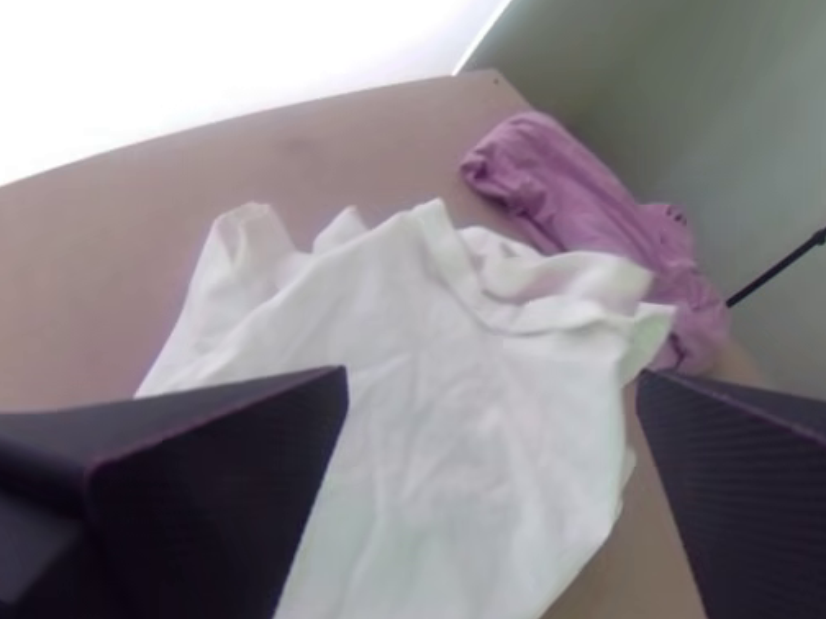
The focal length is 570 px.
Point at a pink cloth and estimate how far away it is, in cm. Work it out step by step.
Position in the image: (531, 171)
Opposite edges: (499, 122), (722, 345)
Size in pixels = √((722 - 499)² + (345 - 122)²) = 315 px
True size ≈ 28.7 cm
Distance from the camera = focal length · true size / size in pixels = 570 · 28.7 / 315 = 51.9 cm
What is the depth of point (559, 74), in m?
1.467
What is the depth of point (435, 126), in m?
0.496
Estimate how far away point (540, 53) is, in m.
1.265
